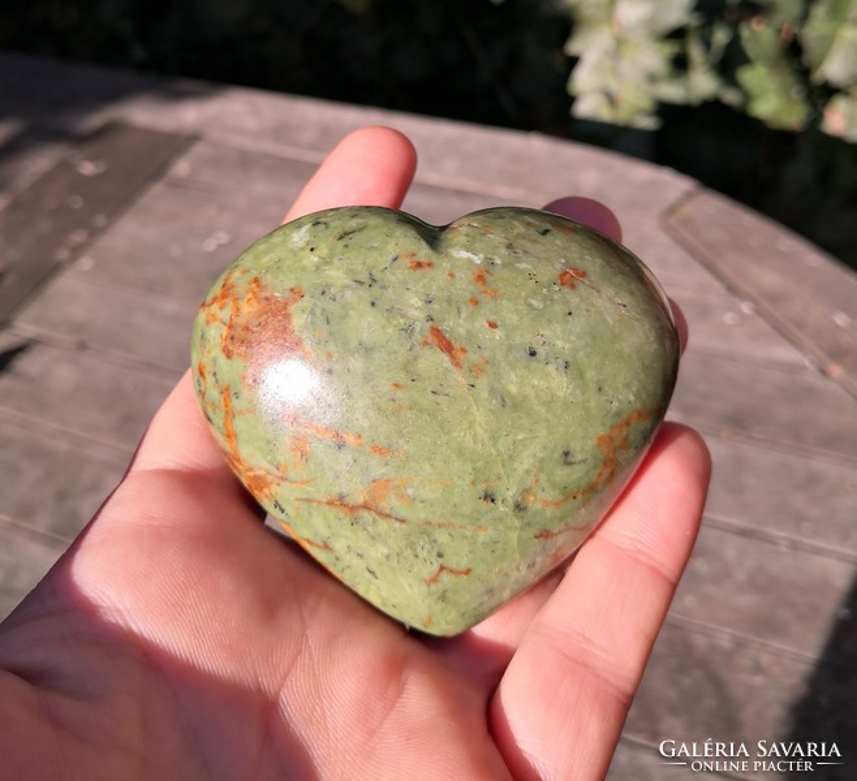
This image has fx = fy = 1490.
Question: Please give distance of the surface at 265,397 from the polished green opal heart at pixel 435,395. Measure in m. Format: JSON
Answer: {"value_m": 0.031}

Question: Estimate the camera's range to the polished green opal heart at pixel 435,395. Measure in m. Format: JSON
Answer: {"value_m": 0.262}

Question: What's the camera depth reading for the surface at 555,296 (m)? Format: JSON
Answer: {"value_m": 0.268}

Question: How far is the surface at 463,484 located from the surface at 222,642 (m)? Format: JSON
Answer: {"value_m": 0.051}

Question: Estimate depth: the surface at 222,642. Measure in m. Format: JSON
Answer: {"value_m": 0.265}

Question: depth of the surface at 463,484
Measure in m. Format: JSON
Answer: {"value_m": 0.263}

